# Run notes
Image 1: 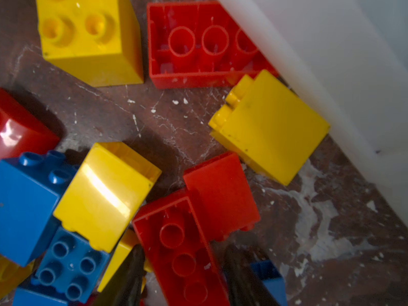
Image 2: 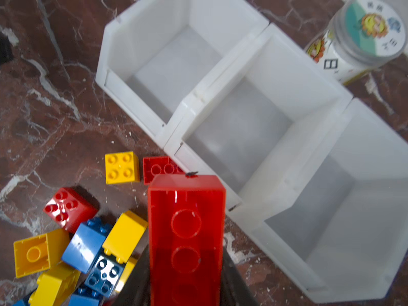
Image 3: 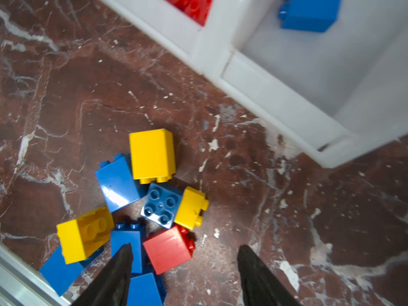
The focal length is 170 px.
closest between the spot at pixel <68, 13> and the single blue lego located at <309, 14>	the single blue lego located at <309, 14>
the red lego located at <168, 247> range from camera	160 mm
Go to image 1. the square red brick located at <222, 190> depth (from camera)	95 mm
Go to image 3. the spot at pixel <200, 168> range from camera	174 mm
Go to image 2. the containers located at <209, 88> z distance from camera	179 mm
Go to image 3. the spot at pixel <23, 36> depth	181 mm
